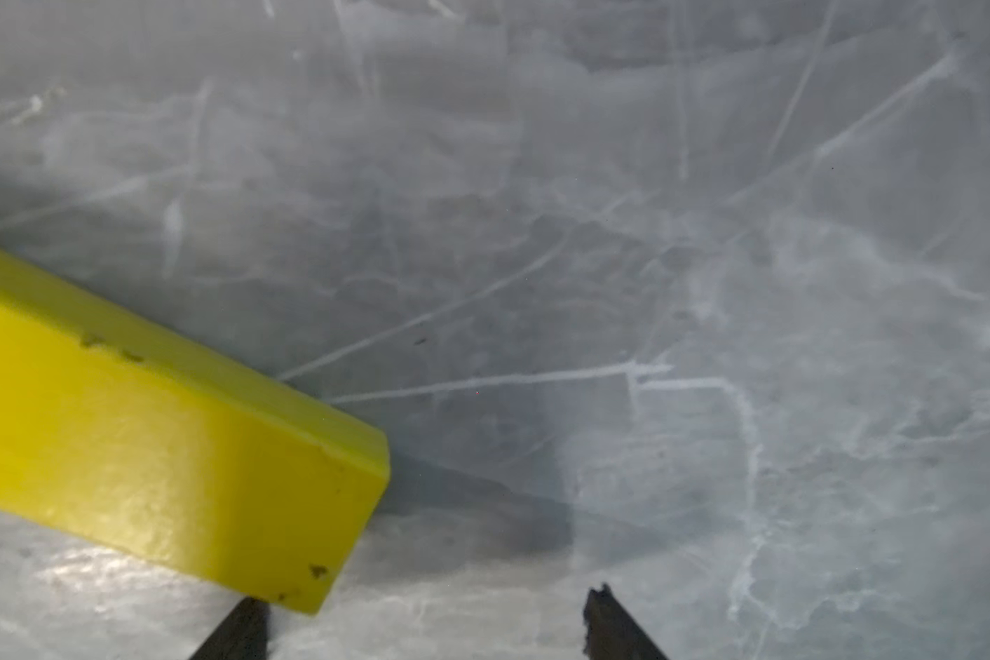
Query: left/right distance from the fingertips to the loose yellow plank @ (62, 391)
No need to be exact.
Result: Best guess: 5 cm left.
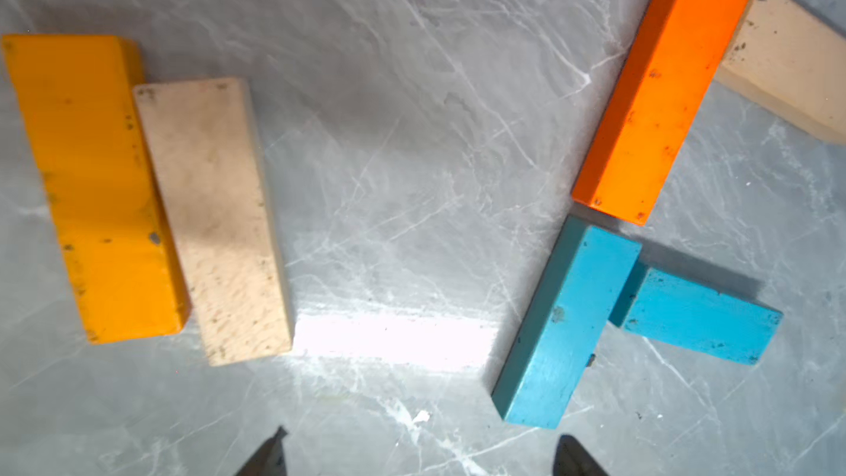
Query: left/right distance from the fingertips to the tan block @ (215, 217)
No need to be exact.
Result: Best guess: 7 cm left.
